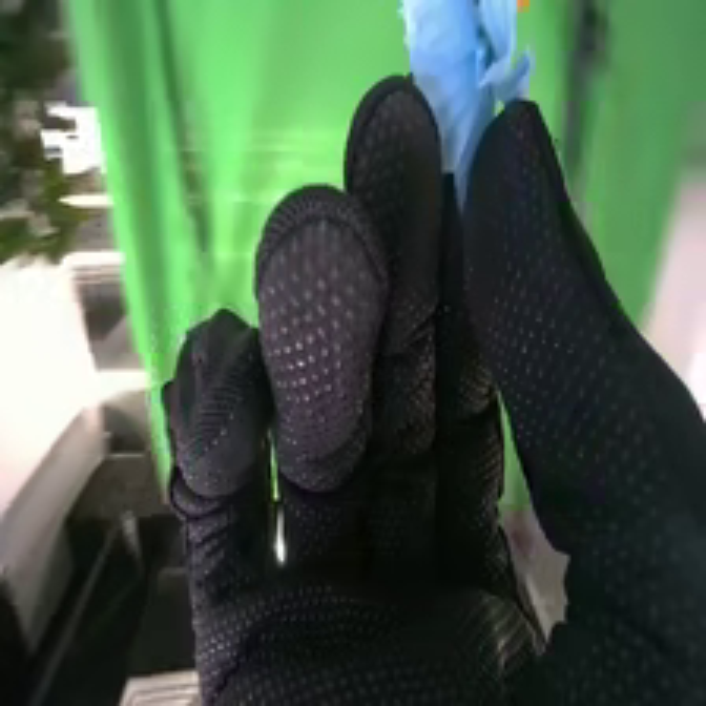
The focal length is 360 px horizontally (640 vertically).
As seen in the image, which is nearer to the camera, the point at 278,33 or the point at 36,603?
the point at 278,33

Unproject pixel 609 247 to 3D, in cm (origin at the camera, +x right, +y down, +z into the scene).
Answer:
(94.6, -21.7, 131.8)

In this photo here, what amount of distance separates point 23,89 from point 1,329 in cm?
100.2

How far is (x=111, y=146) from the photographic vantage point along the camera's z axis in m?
1.101

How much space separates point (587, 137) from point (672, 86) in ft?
0.931

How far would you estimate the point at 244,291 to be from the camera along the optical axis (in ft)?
4.091

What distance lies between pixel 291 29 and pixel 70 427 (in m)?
3.273

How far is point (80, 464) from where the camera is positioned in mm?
3234

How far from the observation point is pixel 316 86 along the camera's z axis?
112.4 cm

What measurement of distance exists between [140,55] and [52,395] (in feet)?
9.075

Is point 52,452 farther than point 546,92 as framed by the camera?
Yes

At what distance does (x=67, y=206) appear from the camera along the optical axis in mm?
2446

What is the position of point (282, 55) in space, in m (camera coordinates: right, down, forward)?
(-0.230, -0.514, 1.096)

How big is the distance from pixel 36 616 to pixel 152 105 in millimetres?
2873

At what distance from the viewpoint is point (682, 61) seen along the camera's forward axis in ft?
3.843

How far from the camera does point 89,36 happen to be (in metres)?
1.023

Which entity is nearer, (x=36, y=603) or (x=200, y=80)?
(x=200, y=80)

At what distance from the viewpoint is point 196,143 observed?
1.131 metres

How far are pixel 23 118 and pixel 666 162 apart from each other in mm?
3424

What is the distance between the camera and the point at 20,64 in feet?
6.910

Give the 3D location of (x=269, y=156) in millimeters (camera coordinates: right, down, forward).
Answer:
(-284, -357, 1161)
